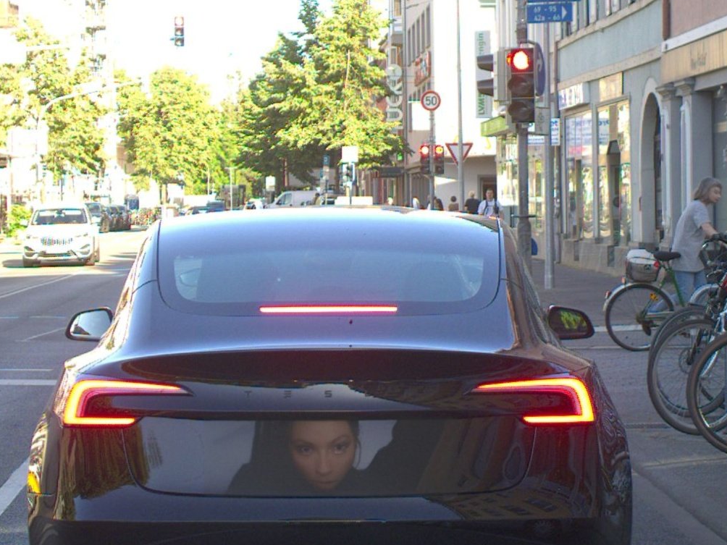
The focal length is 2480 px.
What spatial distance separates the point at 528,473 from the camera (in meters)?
6.97

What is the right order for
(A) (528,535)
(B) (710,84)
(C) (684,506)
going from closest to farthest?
(A) (528,535)
(C) (684,506)
(B) (710,84)

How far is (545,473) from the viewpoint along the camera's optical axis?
7045 mm

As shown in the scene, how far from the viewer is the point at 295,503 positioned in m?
6.94

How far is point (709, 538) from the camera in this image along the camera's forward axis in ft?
36.0

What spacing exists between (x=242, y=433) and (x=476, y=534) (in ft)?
2.34

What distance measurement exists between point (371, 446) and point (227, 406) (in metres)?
0.42

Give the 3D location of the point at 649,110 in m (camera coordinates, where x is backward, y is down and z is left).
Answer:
(-45.32, -2.94, -5.22)

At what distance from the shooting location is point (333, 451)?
22.9ft

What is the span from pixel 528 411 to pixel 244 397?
31.6 inches

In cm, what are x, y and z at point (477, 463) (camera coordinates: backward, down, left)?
(-697, 53, -32)

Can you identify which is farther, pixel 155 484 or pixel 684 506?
pixel 684 506

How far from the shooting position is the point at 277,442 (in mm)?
6920

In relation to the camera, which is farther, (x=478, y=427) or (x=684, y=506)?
(x=684, y=506)

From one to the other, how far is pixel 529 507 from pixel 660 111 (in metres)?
38.0

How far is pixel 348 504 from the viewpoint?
696 cm

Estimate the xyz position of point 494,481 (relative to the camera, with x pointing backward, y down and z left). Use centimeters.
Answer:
(-695, 58, -36)

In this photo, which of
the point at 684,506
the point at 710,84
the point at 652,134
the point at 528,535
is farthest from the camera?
the point at 652,134

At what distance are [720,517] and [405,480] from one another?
4975 mm

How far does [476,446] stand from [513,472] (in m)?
0.15

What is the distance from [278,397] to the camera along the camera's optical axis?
696 centimetres

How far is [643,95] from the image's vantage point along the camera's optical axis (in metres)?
46.4

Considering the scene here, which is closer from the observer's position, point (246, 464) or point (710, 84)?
point (246, 464)
